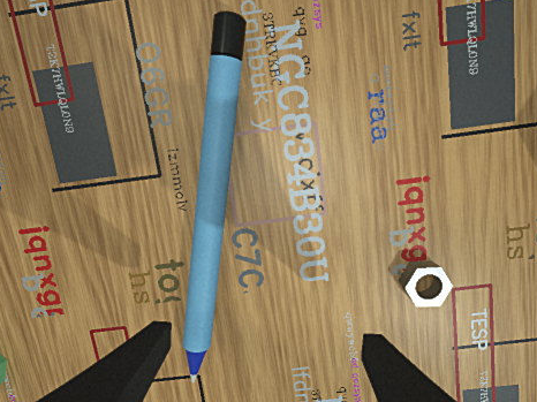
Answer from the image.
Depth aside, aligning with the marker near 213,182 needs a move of 2.0 cm to the left and 5.2 cm up.
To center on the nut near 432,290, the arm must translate right.
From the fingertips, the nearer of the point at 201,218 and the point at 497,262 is the point at 201,218.
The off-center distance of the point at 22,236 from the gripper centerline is 10.5 cm to the left.
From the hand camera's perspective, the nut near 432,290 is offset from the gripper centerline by 0.7 cm up.
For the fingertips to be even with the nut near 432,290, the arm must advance 2.6 cm.
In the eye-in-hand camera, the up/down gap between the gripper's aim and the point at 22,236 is 2.8 cm up.
